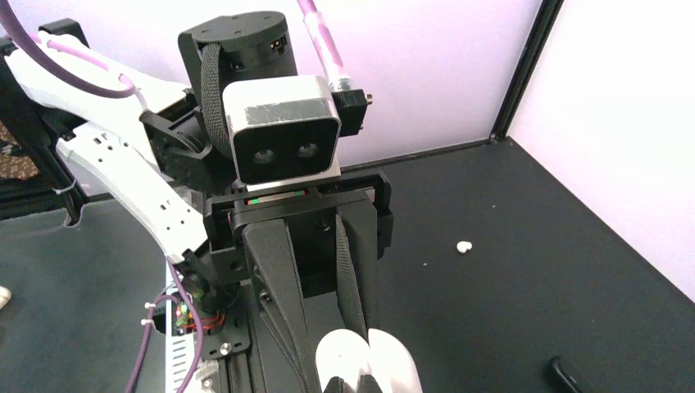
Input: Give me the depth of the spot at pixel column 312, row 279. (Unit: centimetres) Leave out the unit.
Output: 19.6
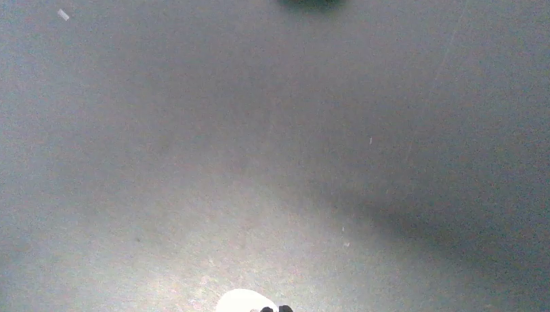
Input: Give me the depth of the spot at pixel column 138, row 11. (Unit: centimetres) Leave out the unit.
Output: 28.7
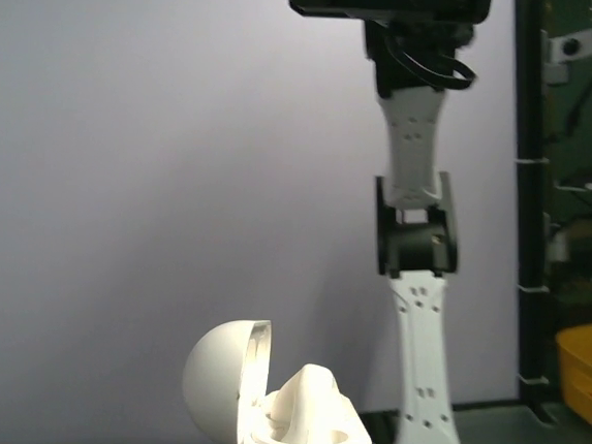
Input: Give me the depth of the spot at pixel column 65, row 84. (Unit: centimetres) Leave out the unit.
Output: 68.6
